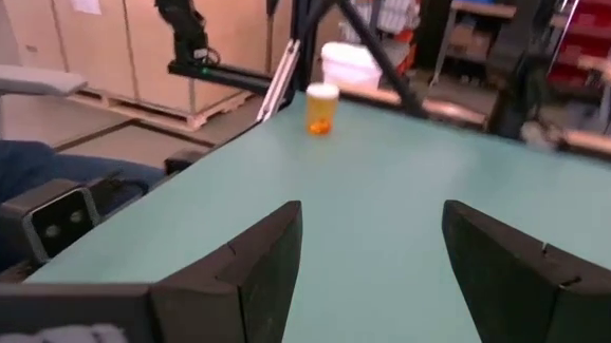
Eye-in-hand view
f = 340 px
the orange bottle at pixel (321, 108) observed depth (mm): 482
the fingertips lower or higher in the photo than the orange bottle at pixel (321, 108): lower
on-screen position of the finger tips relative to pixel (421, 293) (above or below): above
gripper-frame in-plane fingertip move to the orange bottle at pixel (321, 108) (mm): 35 to the left, 52 down
